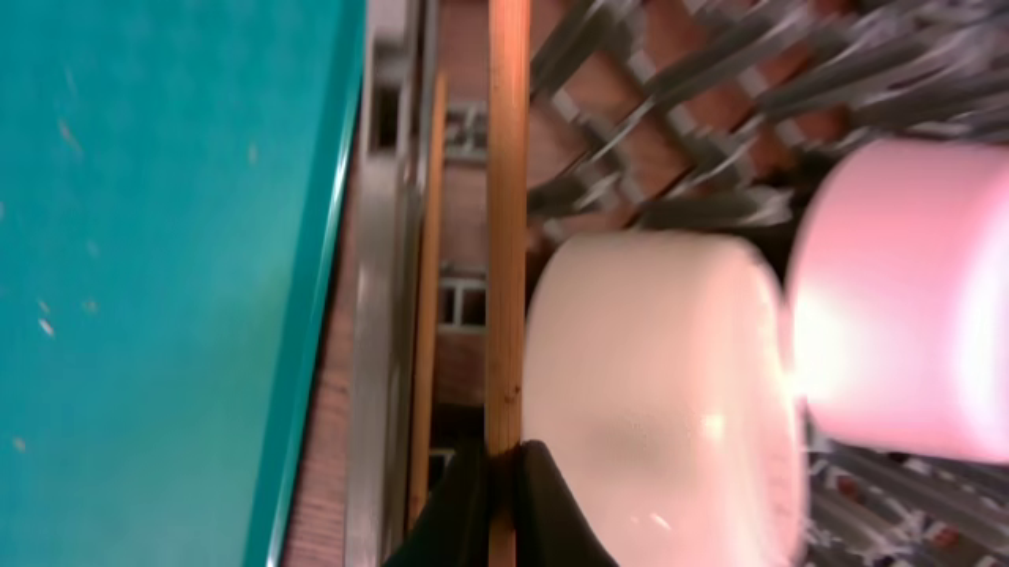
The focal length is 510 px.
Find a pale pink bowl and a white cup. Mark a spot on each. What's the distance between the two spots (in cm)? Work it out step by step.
Pale pink bowl: pixel (899, 300), depth ~ 14.5 cm
White cup: pixel (647, 392), depth ~ 11.7 cm
Offset in the image plane ~ 8.3 cm
Depth offset = 14.5 - 11.7 = 2.8 cm
Straight-line distance = sqrt(offset in the image plane**2 + depth offset**2) = sqrt(8.3**2 + 2.8**2) = 8.8 cm
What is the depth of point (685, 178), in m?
0.230
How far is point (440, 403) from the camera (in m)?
0.222
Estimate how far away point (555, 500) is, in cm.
7.0
